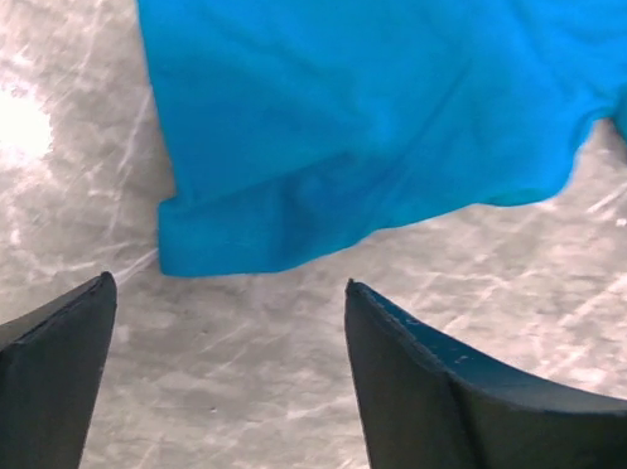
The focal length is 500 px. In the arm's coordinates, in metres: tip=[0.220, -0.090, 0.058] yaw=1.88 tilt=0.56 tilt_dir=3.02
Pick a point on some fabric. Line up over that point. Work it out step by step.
Fabric: pixel (360, 80)
Spot straight below the gripper: (203, 233)
Gap right in the picture ≈ 0.060 m
Gap up in the picture ≈ 0.056 m
Picture right, in the arm's axes = (cos(yaw), sin(yaw)) = (cos(1.88), sin(1.88)) = (-0.304, 0.953)
Picture up, in the arm's axes = (-sin(yaw), cos(yaw)) = (-0.953, -0.304)
Move = gap right × picture right + gap up × picture up = 0.060 × (-0.304, 0.953) + 0.056 × (-0.953, -0.304) = (-0.072, 0.040) m
Target = tip + move = (0.220, -0.090) + (-0.072, 0.040) = (0.148, -0.050) m
Distance to move = √((-0.072)² + 0.040²) = 0.082 m
Lined up before the move (within 0.02 m)? 0.082 ≥ 0.02, so no
